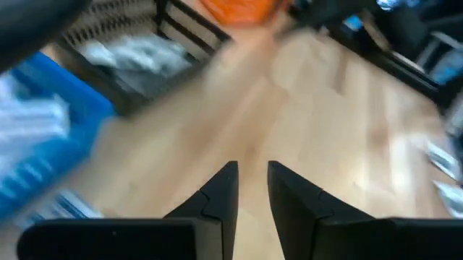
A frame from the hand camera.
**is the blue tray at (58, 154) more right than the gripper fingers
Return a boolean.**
False

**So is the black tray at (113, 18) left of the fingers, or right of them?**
For the black tray at (113, 18), it's left.

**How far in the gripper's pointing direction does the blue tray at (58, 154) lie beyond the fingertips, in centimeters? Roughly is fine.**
The blue tray at (58, 154) is 5 centimeters ahead.

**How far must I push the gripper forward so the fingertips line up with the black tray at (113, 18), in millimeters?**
That'd be 178 millimeters.

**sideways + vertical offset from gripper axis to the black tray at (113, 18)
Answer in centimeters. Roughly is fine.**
You'd move 14 centimeters to the left and 9 centimeters up.

